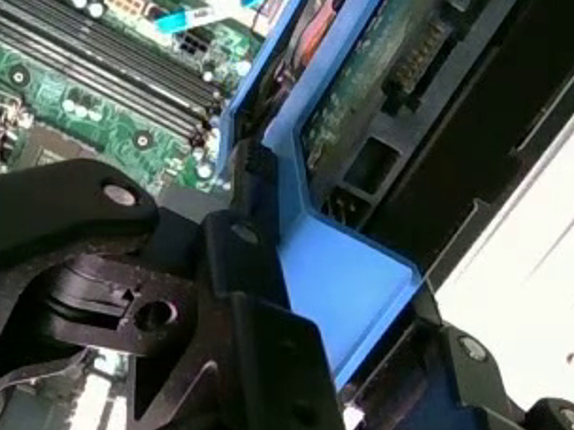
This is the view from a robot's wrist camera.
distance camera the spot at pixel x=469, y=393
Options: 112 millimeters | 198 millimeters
112 millimeters
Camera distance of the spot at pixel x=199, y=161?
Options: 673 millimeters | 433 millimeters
433 millimeters
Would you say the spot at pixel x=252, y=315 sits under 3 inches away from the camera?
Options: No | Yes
No
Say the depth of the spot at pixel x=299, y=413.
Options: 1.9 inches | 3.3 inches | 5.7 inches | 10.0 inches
3.3 inches
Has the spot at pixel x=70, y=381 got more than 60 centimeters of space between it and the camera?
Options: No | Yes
No
